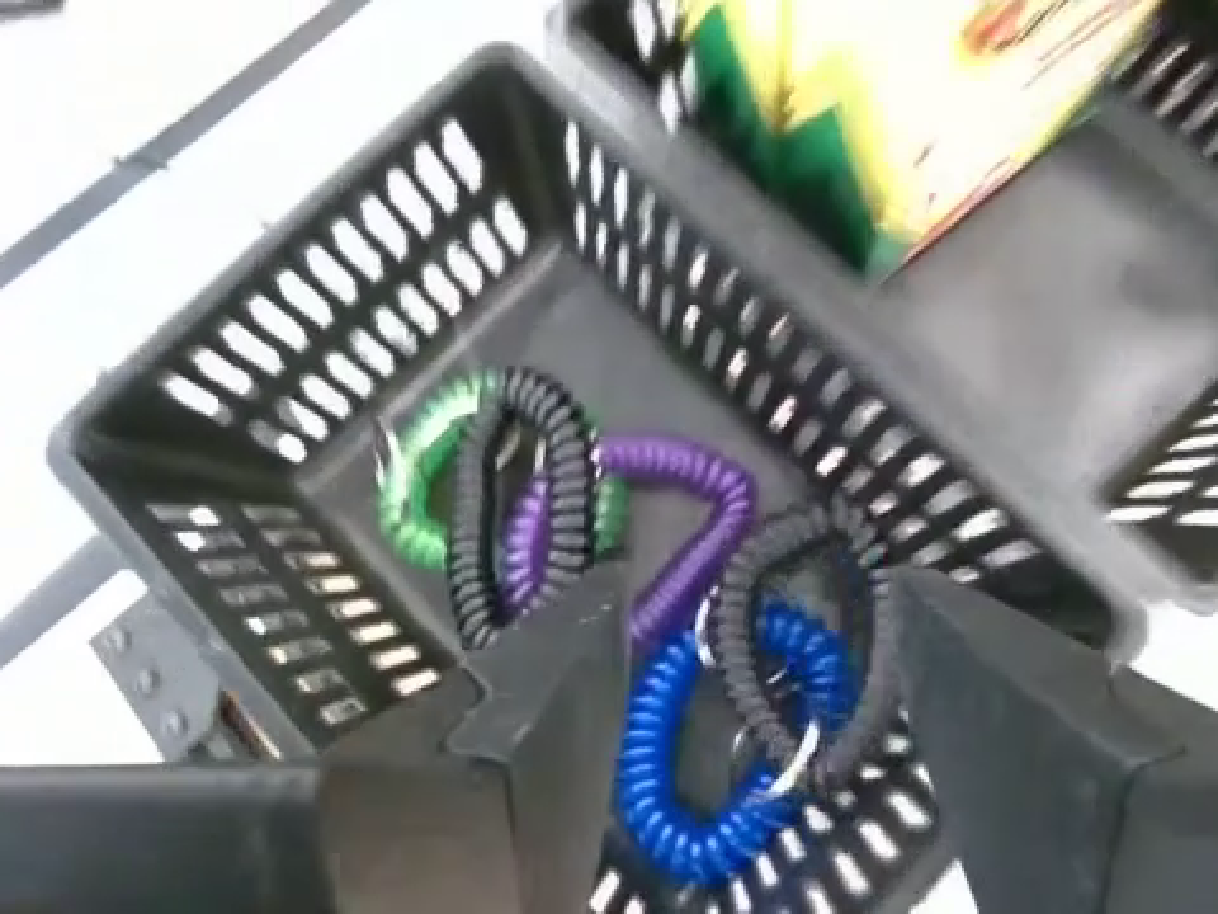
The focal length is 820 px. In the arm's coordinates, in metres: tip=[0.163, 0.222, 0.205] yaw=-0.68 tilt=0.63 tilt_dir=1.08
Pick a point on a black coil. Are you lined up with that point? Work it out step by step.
Black coil: at (529, 402)
Spot straight below the gripper: (781, 634)
Error right in the image ~ -0.051 m
Error up in the image ~ 0.047 m
Image right, in the arm's axes = (cos(yaw), sin(yaw)) = (cos(-0.68), sin(-0.68)) = (0.778, -0.629)
Image up, in the arm's axes = (-sin(yaw), cos(yaw)) = (0.629, 0.778)
Move = error right * image right + error up * image up = -0.051 * (0.778, -0.629) + 0.047 * (0.629, 0.778) = (-0.010, 0.069) m
New position = tip + move = (0.163, 0.222) + (-0.010, 0.069) = (0.153, 0.291) m
Length of the move = sqrt((-0.010)**2 + 0.069**2) = 0.070 m
Lined up (within 0.02 m)? 0.070 >= 0.02, so no
